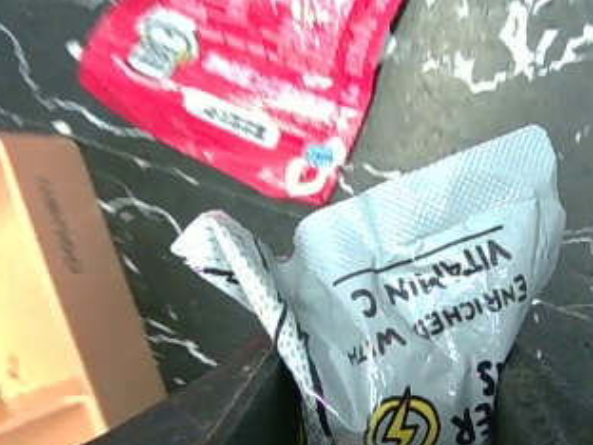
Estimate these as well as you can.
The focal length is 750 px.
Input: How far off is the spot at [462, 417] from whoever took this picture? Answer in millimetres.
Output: 113 mm
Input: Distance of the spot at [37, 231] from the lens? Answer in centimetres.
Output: 23.2 cm
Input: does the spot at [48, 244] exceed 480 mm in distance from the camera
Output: No
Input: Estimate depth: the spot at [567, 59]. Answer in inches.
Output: 8.9 in
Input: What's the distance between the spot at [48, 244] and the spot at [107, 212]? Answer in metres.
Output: 0.038 m
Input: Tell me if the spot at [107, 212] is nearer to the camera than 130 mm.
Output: No
